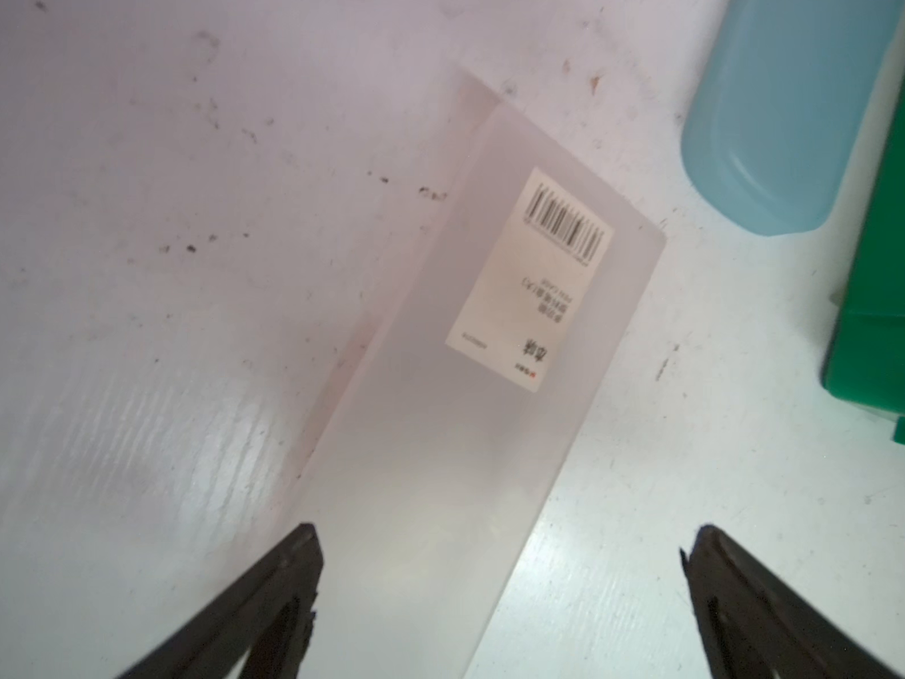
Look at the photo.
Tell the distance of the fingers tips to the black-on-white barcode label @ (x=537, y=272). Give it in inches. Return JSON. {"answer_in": 2.8}
